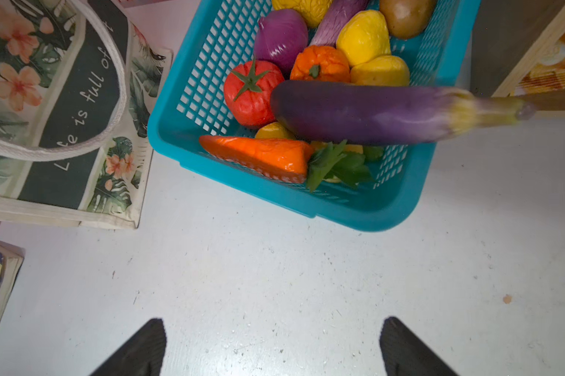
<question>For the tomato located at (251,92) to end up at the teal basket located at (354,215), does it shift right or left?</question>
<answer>Right.</answer>
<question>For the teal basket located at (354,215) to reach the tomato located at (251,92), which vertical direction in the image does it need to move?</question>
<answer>Up.</answer>
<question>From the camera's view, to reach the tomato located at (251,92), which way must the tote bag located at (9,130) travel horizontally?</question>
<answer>Right.</answer>
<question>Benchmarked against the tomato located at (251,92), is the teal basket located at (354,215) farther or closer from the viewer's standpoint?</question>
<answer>Closer.</answer>
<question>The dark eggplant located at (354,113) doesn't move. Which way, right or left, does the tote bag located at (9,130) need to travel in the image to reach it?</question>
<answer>Right.</answer>
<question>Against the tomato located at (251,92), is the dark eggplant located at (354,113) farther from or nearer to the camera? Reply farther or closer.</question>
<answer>Closer.</answer>
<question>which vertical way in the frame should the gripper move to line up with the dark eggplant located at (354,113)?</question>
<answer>Up.</answer>
